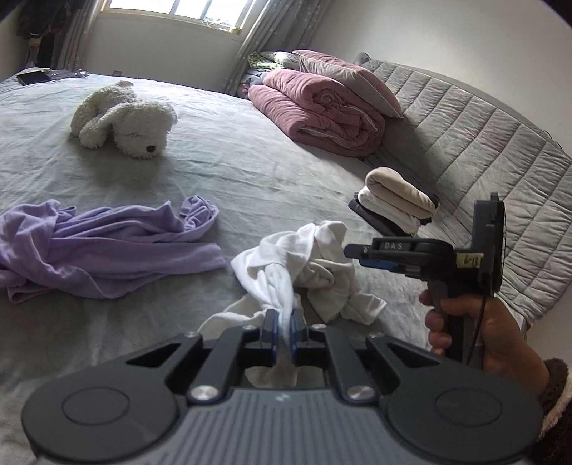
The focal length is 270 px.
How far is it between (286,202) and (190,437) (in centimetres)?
53.6

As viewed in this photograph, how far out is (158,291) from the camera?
26.8 centimetres

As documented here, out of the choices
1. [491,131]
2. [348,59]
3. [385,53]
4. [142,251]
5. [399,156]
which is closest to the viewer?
[142,251]

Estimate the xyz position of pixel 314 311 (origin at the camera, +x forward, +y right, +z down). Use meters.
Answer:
(0.351, 0.044, 0.080)

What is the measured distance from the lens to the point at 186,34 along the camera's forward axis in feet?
5.561

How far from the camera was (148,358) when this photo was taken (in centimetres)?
7.6

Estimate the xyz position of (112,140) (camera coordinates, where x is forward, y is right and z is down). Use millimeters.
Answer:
(467, -375, -247)

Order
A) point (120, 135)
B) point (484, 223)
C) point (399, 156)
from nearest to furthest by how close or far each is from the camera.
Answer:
1. point (484, 223)
2. point (120, 135)
3. point (399, 156)

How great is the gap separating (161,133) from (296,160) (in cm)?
45.8

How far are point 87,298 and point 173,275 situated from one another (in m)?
0.108

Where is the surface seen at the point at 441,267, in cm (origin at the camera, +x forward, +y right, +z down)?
(21.1, 14.5, 1.4)

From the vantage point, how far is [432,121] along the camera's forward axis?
3.357 ft

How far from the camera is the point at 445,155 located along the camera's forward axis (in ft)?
3.113

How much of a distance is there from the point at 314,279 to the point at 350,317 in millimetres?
77

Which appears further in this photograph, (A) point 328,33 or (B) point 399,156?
(A) point 328,33

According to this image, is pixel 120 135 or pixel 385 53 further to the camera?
pixel 385 53

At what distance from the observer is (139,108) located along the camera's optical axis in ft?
1.352

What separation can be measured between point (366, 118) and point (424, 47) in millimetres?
734

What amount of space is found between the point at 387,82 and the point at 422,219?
1183mm

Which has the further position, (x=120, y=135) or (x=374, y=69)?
(x=374, y=69)

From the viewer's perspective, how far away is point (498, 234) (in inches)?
7.03

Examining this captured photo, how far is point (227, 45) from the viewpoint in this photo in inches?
74.84

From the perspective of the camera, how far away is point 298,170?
75.5cm
